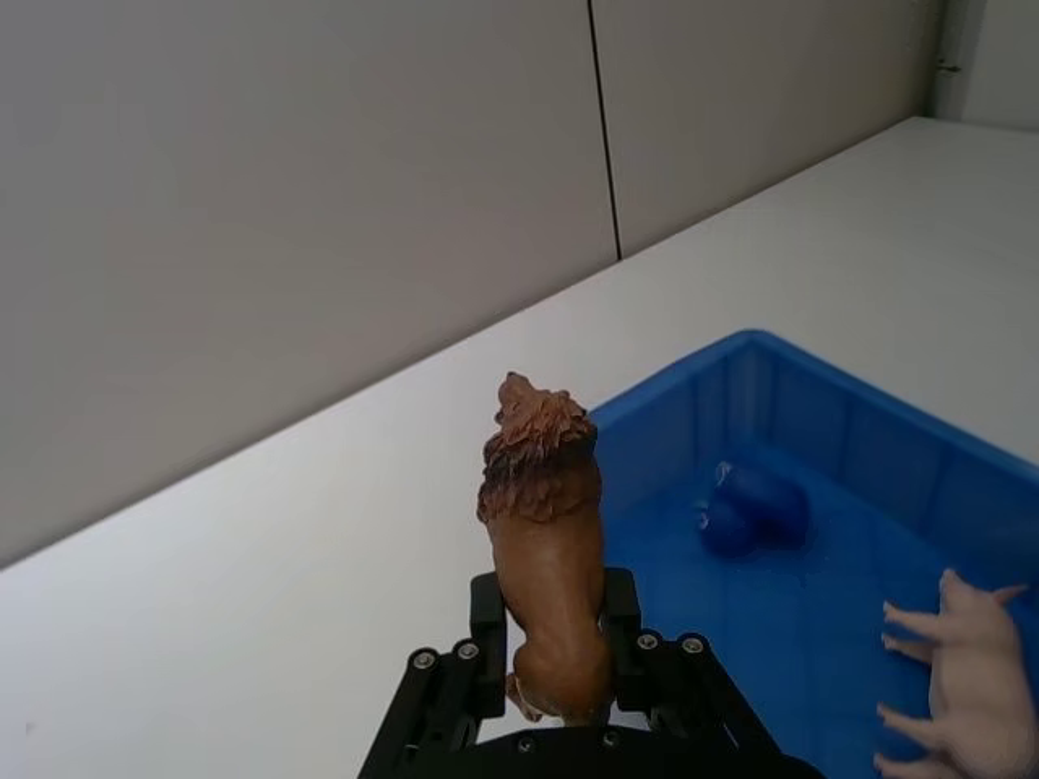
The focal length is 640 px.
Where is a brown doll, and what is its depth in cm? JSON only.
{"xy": [543, 487], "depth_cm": 16.2}
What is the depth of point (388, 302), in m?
0.48
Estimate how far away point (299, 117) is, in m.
0.40
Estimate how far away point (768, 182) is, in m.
0.64
